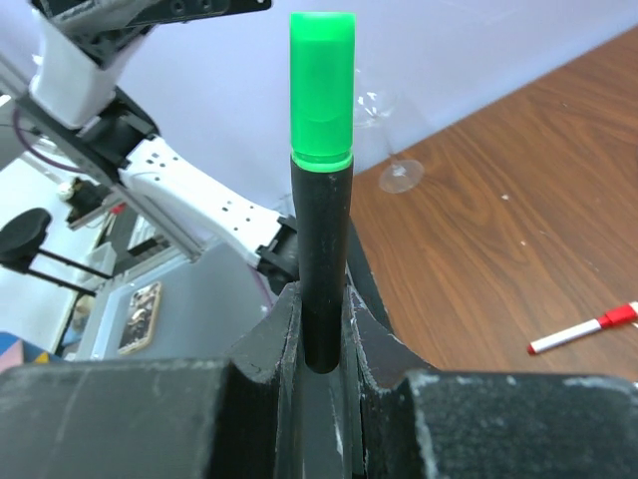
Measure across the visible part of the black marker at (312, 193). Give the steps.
True span ≈ 1.5 cm
Endpoints: (292, 193), (350, 193)
Apparent span = 350 - 292 = 58 px
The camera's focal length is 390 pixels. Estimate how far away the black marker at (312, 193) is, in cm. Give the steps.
Depth = focal length * true span / apparent span = 390 * 1.5 / 58 = 10.1 cm
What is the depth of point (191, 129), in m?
0.679
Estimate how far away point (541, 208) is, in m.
0.513
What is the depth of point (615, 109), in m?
0.559
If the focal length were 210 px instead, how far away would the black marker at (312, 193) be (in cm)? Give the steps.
Depth = focal length * true span / apparent span = 210 * 1.5 / 58 = 5.4 cm
